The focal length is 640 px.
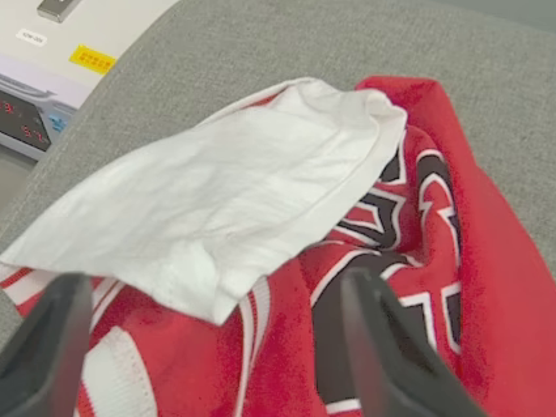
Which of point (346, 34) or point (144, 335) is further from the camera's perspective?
point (346, 34)

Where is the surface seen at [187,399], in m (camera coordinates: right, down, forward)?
(-0.023, 0.048, 0.158)

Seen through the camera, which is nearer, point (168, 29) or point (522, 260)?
point (522, 260)

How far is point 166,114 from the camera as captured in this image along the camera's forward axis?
314 mm

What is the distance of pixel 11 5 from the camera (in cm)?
60.4

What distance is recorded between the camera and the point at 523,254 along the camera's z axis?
22.8 centimetres

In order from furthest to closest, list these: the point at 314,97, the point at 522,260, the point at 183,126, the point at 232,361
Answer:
the point at 183,126
the point at 314,97
the point at 522,260
the point at 232,361

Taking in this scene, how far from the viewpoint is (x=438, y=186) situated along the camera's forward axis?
22.6 cm

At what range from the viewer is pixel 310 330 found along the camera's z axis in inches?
7.64

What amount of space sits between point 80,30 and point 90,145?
332mm

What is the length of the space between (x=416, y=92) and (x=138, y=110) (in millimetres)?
133

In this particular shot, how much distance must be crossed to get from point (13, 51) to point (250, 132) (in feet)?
1.43

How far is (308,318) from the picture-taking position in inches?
7.72

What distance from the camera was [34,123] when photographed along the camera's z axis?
617 mm

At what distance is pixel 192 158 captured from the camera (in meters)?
0.21

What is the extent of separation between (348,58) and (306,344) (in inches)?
7.35

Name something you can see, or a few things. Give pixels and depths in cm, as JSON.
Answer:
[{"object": "loose white sleeve", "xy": [221, 204], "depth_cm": 18.7}]

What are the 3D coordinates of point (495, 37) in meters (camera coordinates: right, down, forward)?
(0.111, -0.089, 0.355)
